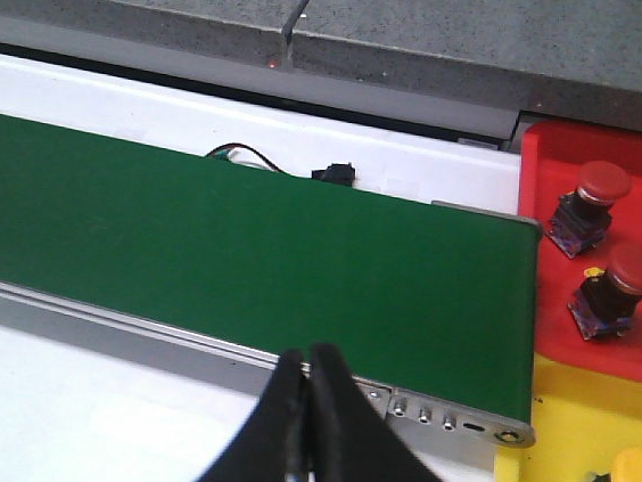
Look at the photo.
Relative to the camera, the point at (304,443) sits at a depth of 8.7 cm.
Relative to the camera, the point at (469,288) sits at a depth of 36.7 cm.
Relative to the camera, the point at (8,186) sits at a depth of 41.7 cm.
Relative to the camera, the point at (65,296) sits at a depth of 35.8 cm.
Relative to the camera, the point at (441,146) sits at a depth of 55.9 cm.
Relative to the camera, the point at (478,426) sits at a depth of 32.0 cm.
